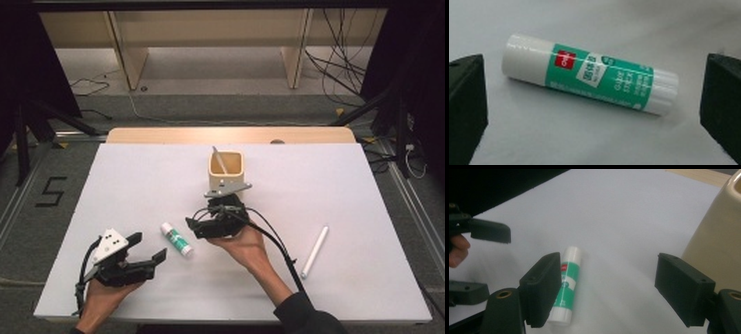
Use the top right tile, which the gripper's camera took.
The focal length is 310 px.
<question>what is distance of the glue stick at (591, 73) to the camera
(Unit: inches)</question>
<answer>Approximately 6.6 in.</answer>
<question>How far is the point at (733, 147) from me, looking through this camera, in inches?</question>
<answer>Approximately 3.4 in.</answer>
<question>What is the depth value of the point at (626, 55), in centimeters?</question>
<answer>Approximately 21.2 cm.</answer>
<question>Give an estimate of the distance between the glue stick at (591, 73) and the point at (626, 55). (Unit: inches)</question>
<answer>Approximately 2.1 in.</answer>
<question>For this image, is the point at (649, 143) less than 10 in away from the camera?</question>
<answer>Yes.</answer>
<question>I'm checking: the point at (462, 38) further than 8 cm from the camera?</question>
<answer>Yes.</answer>
